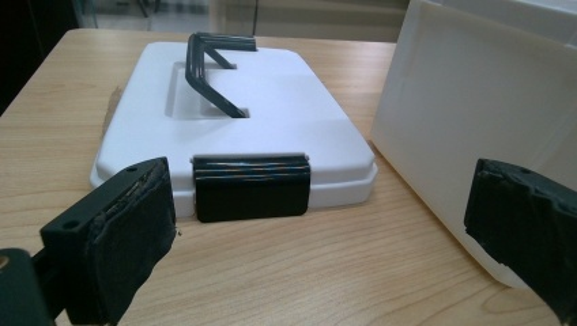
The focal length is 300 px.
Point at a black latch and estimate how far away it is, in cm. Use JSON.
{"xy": [249, 188], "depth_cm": 16.8}
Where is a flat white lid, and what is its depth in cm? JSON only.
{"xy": [238, 116], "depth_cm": 21.4}
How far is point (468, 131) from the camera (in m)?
0.168
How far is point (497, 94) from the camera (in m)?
0.151
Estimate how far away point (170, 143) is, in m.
0.178
